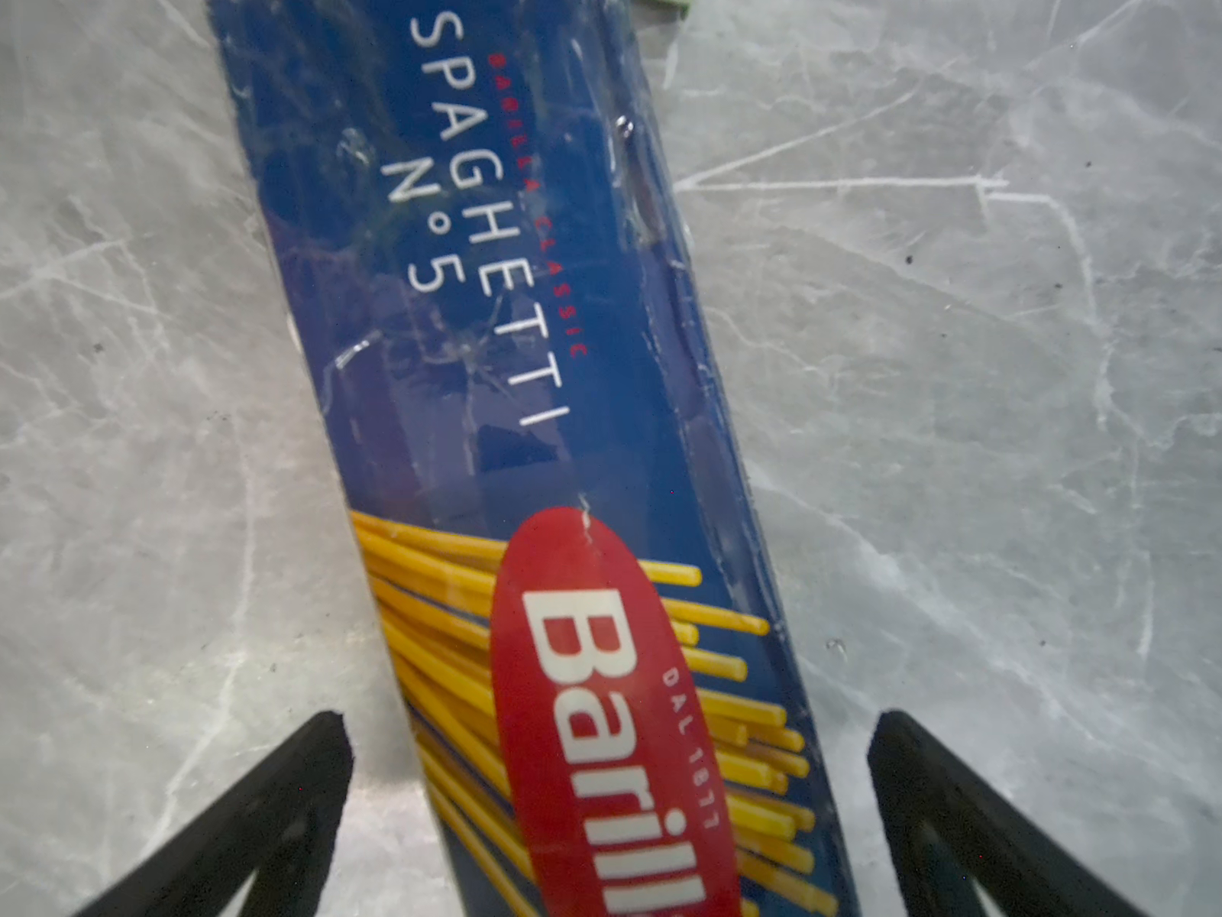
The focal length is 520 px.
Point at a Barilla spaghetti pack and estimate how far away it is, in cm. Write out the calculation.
Location: (453, 144)
Endpoints: (349, 506), (726, 408)
Size in the image = √((726 - 349)² + (506 - 408)²) = 390 px
Actual size ≈ 6.6 cm
Distance from the camera = focal length × actual size / size in the image = 520 × 6.6 / 390 = 8.8 cm
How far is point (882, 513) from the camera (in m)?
0.132
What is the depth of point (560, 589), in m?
0.082
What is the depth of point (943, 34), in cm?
13.6
